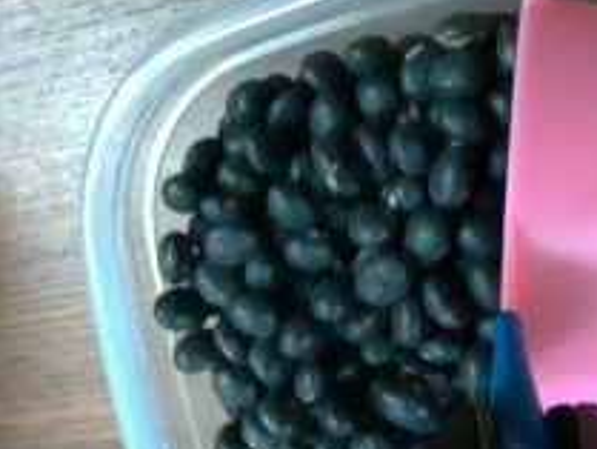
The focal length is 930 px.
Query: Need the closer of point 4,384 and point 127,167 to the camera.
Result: Point 127,167.
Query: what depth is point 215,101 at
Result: 17.6 cm.
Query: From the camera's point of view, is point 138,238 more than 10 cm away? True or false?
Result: True.
